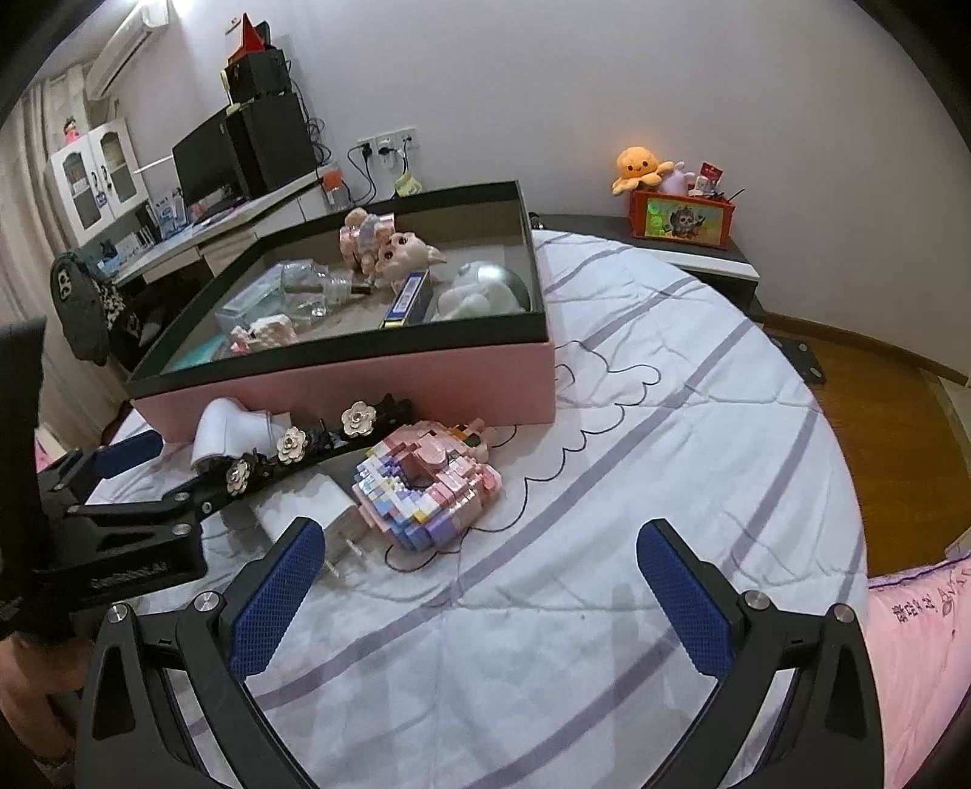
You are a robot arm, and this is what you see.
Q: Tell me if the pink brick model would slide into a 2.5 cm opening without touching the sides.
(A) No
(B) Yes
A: (A)
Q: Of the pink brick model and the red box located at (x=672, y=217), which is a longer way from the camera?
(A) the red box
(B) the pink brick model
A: (A)
